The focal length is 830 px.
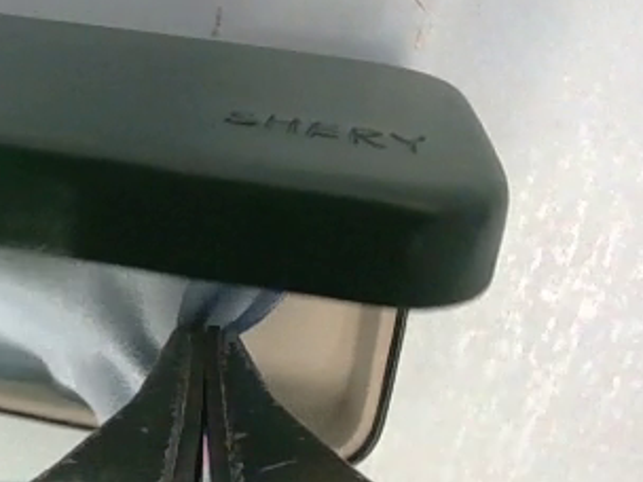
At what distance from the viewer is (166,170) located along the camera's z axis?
0.292 ft

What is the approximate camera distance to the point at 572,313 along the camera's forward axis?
17.7 centimetres

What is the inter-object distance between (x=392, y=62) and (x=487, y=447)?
85 mm

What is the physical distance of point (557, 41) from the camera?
0.165 meters

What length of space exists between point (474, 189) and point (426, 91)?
54 mm

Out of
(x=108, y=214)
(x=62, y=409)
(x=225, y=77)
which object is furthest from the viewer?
(x=62, y=409)

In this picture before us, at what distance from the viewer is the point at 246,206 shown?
0.296ft

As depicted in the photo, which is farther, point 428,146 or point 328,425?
point 328,425

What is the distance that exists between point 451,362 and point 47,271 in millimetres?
87

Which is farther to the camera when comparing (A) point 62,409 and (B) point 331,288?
(A) point 62,409

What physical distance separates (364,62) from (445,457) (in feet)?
0.285

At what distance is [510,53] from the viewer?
166 millimetres

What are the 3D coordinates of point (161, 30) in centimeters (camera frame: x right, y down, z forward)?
(-3.2, -4.3, 16.6)

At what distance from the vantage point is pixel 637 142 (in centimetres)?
16.9

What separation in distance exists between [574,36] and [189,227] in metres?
0.104

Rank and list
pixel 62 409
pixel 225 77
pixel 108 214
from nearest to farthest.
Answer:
pixel 108 214, pixel 225 77, pixel 62 409

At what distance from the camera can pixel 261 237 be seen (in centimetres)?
9.1

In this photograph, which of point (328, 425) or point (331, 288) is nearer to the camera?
point (331, 288)

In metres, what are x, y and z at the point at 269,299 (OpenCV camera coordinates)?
(-0.010, 0.010, 0.148)

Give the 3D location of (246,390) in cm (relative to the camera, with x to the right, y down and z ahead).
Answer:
(-1.0, 2.0, 11.1)

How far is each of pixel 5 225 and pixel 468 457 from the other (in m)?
0.126

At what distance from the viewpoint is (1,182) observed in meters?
0.089

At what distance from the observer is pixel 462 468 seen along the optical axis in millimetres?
185
